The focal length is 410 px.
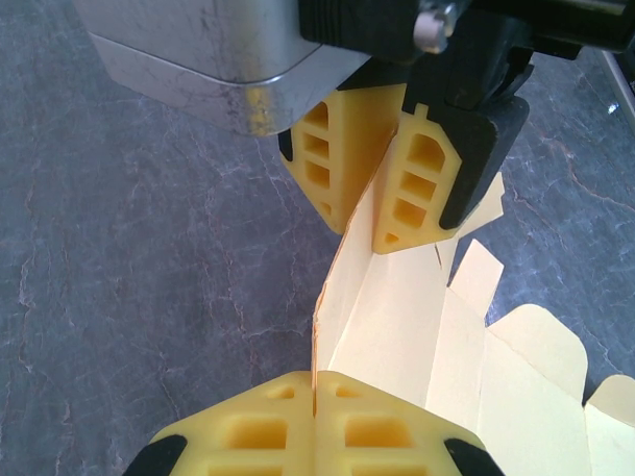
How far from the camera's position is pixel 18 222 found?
0.328 metres

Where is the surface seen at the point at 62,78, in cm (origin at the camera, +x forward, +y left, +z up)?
(39.9, 25.3, 15.8)

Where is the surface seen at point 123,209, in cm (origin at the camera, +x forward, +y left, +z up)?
(34.0, 16.3, 2.4)

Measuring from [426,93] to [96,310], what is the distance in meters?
0.290

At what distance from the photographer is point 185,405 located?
10.92 inches

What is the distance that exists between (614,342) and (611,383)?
0.042 metres

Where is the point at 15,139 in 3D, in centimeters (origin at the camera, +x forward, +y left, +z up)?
(36.3, 27.5, 9.0)

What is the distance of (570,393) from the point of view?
29.1cm

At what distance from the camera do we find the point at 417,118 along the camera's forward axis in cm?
10.9

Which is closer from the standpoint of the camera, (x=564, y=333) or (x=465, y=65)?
(x=465, y=65)

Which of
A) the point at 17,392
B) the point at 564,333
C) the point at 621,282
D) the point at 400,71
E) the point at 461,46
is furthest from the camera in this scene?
the point at 621,282

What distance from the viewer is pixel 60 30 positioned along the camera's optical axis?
1.401 feet

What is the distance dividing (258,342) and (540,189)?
0.288 meters

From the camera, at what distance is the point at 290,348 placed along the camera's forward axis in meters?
0.300

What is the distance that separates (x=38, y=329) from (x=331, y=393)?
299mm

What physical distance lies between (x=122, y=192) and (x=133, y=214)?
2.5 cm

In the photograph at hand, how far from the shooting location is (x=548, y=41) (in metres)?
0.113

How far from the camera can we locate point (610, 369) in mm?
310

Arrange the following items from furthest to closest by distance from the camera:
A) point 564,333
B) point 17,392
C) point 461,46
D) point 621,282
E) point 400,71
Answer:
point 621,282 → point 564,333 → point 17,392 → point 400,71 → point 461,46

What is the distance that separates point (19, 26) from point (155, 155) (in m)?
0.236

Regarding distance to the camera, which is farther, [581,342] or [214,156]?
[214,156]

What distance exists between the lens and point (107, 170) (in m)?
0.355

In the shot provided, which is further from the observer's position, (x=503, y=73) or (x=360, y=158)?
(x=360, y=158)
